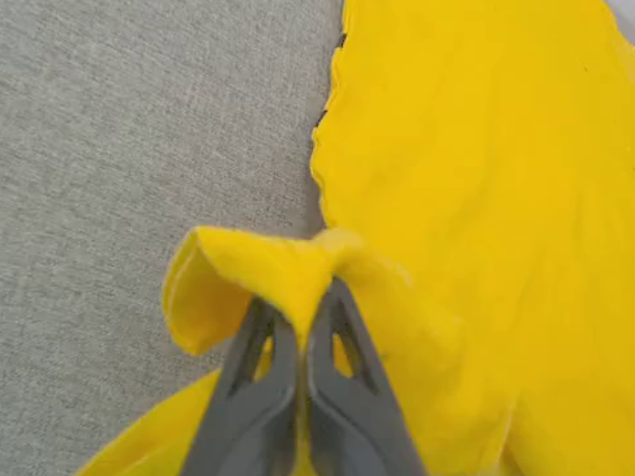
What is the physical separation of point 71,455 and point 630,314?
255mm

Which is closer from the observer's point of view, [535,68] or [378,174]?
[378,174]

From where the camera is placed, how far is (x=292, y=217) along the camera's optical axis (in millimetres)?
223

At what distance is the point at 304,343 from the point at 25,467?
0.374 feet

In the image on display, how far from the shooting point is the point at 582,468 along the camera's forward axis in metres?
0.257

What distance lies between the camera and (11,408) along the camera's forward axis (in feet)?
0.543

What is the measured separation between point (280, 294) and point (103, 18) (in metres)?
0.151

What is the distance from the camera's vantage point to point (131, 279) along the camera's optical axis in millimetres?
188

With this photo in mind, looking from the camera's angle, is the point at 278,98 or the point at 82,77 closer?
the point at 82,77

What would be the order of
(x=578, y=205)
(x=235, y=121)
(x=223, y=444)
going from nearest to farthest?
(x=223, y=444), (x=235, y=121), (x=578, y=205)

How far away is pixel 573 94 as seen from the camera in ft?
1.147

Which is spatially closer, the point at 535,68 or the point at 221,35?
the point at 221,35

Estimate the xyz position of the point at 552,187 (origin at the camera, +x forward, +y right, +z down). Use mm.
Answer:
(308, 113, -25)

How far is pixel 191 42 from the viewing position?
0.219m

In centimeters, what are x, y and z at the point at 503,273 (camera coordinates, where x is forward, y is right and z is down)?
(26.9, 7.7, 1.5)

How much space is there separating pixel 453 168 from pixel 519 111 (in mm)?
71

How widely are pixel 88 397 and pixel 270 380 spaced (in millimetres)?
115

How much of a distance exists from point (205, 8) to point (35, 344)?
0.128 m

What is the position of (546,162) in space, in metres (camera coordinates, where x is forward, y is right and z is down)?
(0.314, 0.112, -0.037)

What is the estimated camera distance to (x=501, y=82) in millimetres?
313

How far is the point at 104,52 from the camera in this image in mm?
199

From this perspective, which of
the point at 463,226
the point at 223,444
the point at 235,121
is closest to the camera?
the point at 223,444

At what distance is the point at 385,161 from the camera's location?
247 mm
